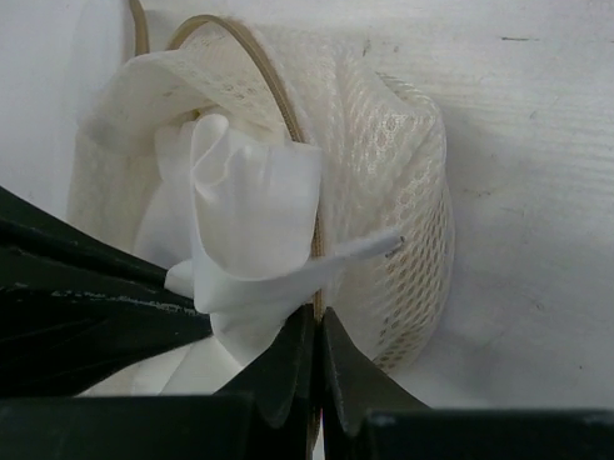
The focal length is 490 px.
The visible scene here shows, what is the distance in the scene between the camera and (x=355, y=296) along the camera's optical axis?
144mm

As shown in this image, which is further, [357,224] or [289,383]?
[357,224]

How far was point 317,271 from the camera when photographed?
0.123 meters

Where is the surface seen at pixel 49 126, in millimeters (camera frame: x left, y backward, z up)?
(194, -375, 78)

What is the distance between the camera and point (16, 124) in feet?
1.328

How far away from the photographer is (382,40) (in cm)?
21.3

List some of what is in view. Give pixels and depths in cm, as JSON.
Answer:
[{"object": "bag", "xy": [392, 174], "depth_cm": 14.1}]

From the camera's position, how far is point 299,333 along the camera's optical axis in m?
0.116

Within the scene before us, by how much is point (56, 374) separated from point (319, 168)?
0.096m

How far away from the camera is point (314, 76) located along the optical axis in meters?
0.147

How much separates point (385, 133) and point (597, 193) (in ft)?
0.268

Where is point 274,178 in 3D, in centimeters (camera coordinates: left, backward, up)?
(0.8, -12.4, 1.3)

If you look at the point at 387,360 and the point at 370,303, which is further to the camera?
the point at 387,360

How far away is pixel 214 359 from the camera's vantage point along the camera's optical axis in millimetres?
157

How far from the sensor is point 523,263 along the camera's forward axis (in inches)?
7.06

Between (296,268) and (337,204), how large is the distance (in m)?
0.024

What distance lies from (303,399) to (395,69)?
0.166m

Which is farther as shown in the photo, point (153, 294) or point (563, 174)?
point (563, 174)
